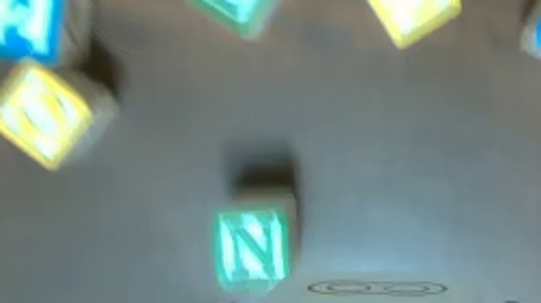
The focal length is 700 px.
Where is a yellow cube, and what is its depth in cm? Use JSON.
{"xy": [48, 106], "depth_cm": 26.8}
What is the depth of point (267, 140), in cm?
29.8
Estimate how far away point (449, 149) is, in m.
0.296
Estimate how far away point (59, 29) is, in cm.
26.6
